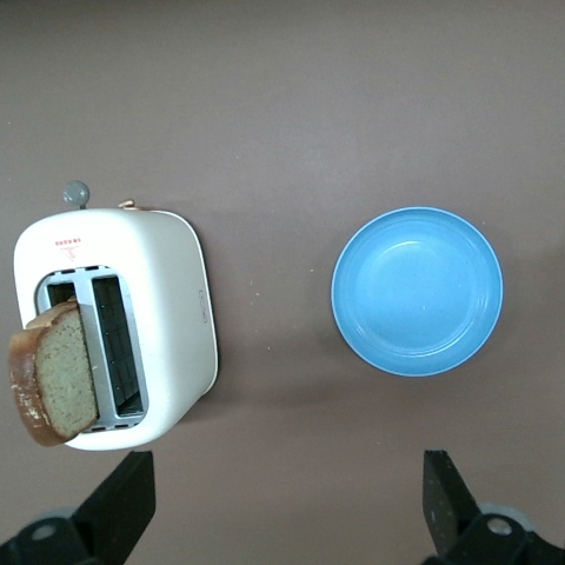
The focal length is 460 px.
Input: Pulling the plate seen at (418, 283) to centre it in the picture: is the trailing edge its right or left side?
Output: right
Input: Compared with the right side of the image, does the left side show more or less of the toaster?
Output: more
Input: Dragging the toaster to the right in the image: toward the centre or away from the centre?
Output: toward the centre
